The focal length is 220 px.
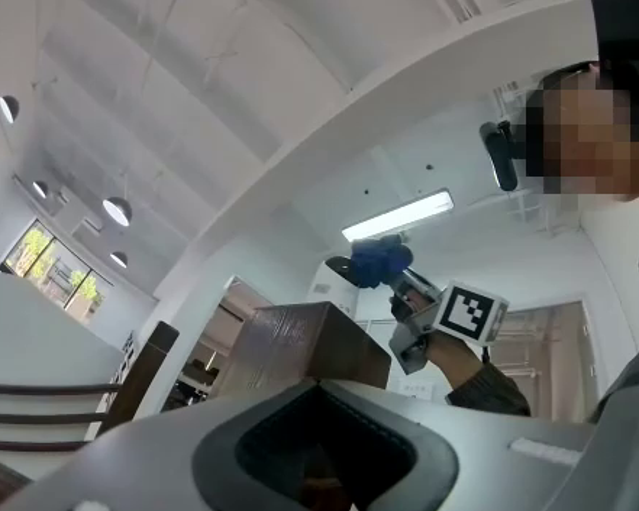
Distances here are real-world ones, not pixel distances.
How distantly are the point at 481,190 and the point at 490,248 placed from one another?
702mm

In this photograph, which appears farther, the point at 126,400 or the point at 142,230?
the point at 142,230

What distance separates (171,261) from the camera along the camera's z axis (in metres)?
5.12

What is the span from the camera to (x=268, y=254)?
128.76 inches

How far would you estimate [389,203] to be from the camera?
9.537 feet

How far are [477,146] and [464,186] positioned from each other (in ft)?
1.65

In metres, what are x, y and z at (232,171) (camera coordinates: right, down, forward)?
(-1.306, -1.292, 3.107)

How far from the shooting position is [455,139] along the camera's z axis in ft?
6.50

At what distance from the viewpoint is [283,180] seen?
1211 mm

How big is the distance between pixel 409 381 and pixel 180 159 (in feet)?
14.53

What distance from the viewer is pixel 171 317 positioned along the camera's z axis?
7.327 feet

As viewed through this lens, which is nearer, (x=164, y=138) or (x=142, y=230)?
(x=164, y=138)

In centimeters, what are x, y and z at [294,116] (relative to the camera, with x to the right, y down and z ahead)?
(-28.1, -163.8, 235.4)

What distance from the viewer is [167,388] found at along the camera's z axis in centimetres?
195.7

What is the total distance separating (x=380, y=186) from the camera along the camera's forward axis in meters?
2.75

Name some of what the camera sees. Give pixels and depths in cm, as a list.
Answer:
- cloth [377,258]: 32.6 cm
- post [302,340]: 18.5 cm

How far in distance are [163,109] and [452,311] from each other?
3961 mm

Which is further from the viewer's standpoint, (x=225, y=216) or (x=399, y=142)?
(x=399, y=142)
